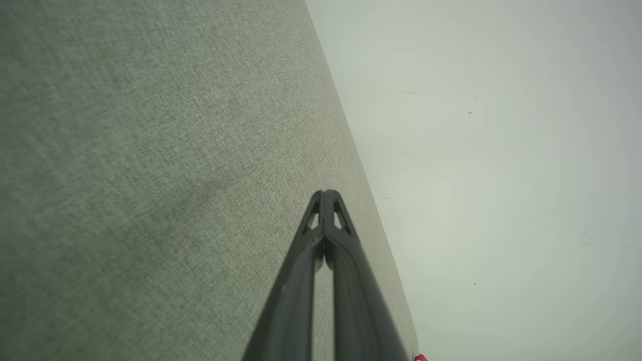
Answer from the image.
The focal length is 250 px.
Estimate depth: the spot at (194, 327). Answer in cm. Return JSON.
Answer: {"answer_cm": 11.7}
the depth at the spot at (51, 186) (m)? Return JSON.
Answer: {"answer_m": 0.079}
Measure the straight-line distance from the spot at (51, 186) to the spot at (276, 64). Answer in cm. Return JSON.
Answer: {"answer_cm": 16.8}
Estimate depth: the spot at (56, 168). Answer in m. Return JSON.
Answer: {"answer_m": 0.080}
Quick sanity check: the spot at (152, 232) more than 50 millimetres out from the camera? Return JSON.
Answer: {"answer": true}
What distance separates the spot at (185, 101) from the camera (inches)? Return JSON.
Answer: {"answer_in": 4.8}
